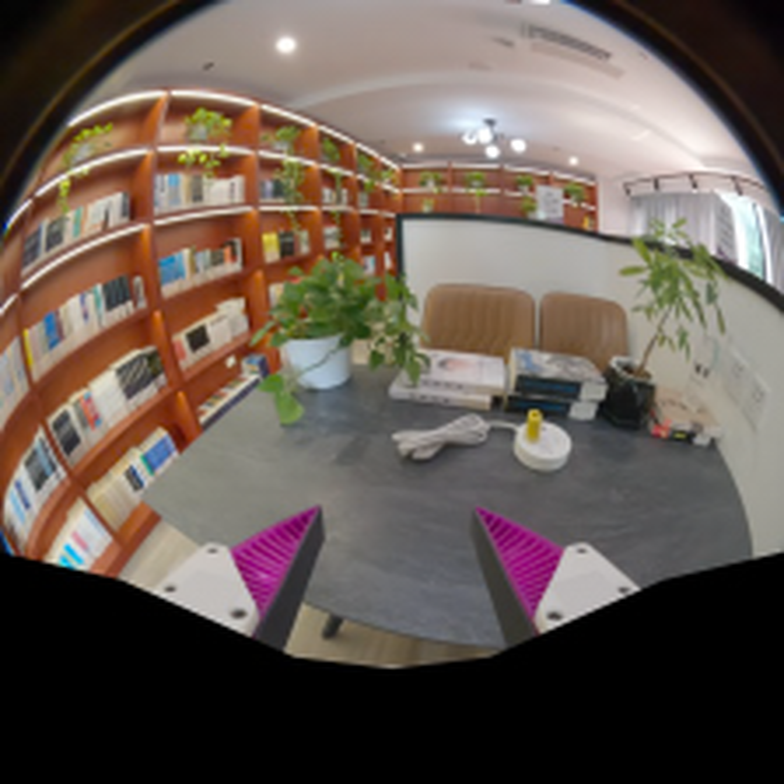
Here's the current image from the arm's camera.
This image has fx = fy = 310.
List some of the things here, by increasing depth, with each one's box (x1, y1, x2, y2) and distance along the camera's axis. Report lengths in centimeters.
1. white round power strip: [514, 424, 570, 472]; 43.6 cm
2. yellow cylindrical object: [525, 410, 542, 441]; 44.6 cm
3. black plant pot: [598, 357, 654, 430]; 47.6 cm
4. white coiled cable: [392, 413, 518, 458]; 51.1 cm
5. book: [508, 346, 606, 402]; 53.3 cm
6. green plant: [248, 252, 427, 424]; 57.6 cm
7. book: [388, 371, 494, 410]; 64.8 cm
8. book: [420, 350, 504, 396]; 65.4 cm
9. white plant pot: [280, 336, 350, 388]; 69.6 cm
10. brown leather chair: [539, 294, 630, 371]; 99.6 cm
11. brown leather chair: [424, 284, 536, 360]; 106.1 cm
12. green plant: [322, 136, 340, 164]; 220.1 cm
13. green plant: [564, 182, 588, 206]; 323.6 cm

